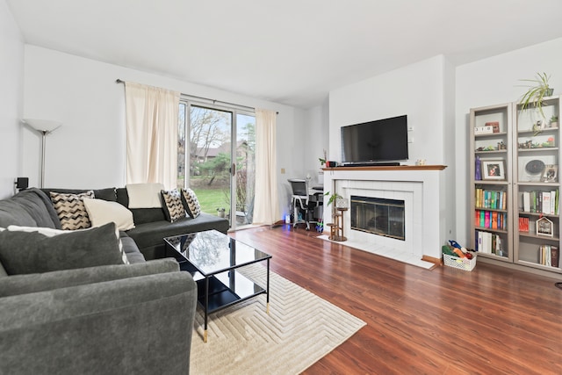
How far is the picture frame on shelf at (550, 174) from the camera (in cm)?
269.1
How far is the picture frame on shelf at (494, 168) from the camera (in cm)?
301.6
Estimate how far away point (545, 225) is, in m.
2.710
